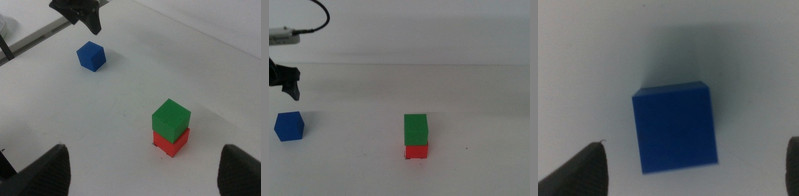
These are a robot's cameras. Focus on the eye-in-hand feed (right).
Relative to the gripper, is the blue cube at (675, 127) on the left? Yes
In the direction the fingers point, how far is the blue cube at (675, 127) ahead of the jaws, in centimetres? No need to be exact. 6 cm
